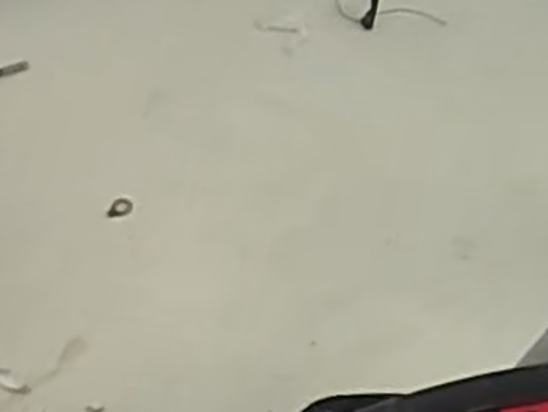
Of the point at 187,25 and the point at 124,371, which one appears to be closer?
the point at 124,371

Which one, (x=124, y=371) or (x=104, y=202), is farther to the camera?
(x=104, y=202)

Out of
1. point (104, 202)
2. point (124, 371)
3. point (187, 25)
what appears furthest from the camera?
point (187, 25)

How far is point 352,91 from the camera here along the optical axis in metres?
1.047

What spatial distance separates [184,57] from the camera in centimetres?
102.4

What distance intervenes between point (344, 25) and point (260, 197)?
237mm

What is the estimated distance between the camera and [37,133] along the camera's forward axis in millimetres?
979

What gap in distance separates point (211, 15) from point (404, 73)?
20.9 cm

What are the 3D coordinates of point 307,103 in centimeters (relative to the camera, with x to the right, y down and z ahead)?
(3.3, -10.1, 101.6)

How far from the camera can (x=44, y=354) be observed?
849 millimetres

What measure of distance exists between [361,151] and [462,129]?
112mm

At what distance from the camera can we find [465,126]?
1.036m

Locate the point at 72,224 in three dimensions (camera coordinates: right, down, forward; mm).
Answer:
(-178, 16, 920)

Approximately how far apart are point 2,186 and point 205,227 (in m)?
0.189

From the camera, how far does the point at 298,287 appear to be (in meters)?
0.904

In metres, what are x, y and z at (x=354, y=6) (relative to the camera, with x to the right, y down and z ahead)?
(0.083, -0.206, 1.063)

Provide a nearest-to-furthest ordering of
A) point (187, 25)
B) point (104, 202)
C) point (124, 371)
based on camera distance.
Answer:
point (124, 371) < point (104, 202) < point (187, 25)

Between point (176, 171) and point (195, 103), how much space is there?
8.3cm

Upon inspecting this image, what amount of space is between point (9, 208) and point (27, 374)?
6.50 inches

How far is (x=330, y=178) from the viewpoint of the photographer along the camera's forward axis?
972mm

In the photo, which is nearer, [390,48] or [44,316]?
[44,316]

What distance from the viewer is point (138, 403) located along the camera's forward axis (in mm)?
821

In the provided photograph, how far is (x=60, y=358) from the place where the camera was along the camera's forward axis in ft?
2.774
